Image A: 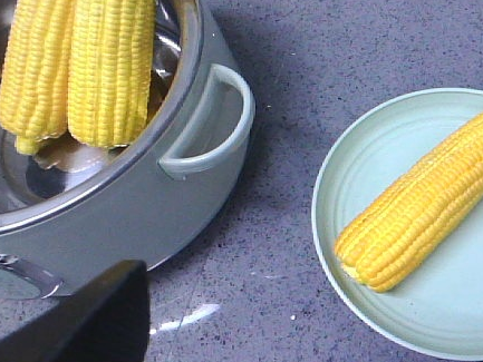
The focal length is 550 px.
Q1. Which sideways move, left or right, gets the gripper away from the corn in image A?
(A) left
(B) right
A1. A

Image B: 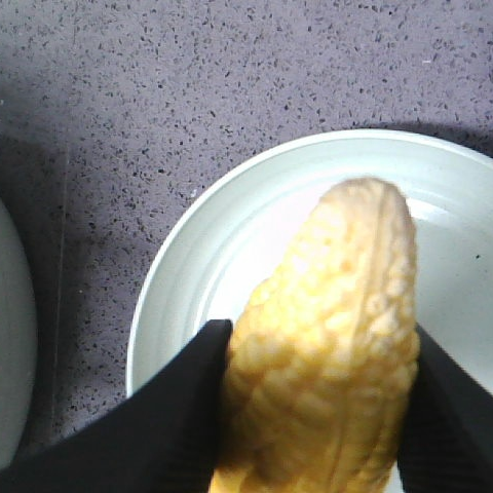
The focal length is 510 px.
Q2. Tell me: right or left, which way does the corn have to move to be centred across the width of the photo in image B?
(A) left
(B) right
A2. A

